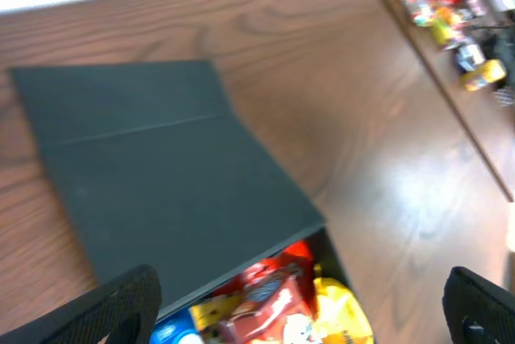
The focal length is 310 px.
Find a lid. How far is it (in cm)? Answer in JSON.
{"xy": [184, 204], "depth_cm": 27.1}
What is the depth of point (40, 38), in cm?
28.7
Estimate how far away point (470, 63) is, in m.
0.94
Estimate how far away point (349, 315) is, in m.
0.30
